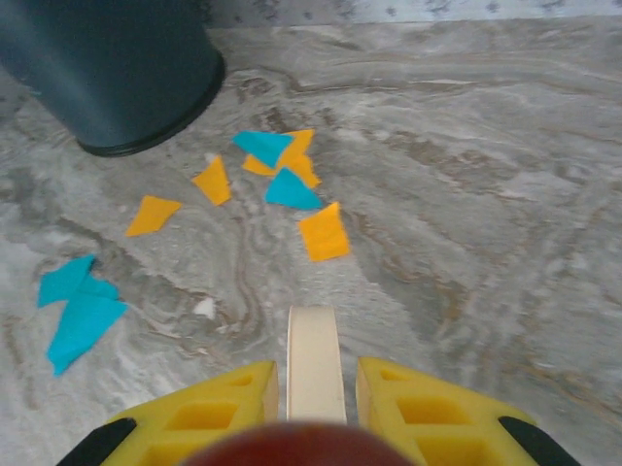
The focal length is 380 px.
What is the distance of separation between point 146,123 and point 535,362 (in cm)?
45.2

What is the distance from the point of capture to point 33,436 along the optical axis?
30.2 cm

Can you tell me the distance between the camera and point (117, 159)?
474 millimetres

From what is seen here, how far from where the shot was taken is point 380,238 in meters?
0.317

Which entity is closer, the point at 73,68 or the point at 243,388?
the point at 243,388

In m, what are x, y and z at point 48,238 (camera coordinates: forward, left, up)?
(0.429, 0.301, -0.006)

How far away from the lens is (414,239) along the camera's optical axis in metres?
0.308

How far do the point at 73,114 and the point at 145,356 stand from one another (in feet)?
0.979

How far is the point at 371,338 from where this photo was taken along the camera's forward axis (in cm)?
27.5

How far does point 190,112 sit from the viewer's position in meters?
0.469

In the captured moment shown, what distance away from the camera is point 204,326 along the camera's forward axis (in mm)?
316

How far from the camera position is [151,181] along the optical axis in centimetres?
43.4

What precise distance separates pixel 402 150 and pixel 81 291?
34.3 cm

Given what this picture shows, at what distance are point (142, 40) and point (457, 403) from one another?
17.86 inches

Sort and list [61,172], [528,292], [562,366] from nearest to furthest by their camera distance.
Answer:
[562,366] → [528,292] → [61,172]

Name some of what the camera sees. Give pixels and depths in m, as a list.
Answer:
- paper scraps (292, 189): 0.370 m
- table (486, 194): 0.312 m

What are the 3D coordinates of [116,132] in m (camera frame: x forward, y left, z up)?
(0.449, 0.234, 0.120)

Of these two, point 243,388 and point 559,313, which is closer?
point 243,388
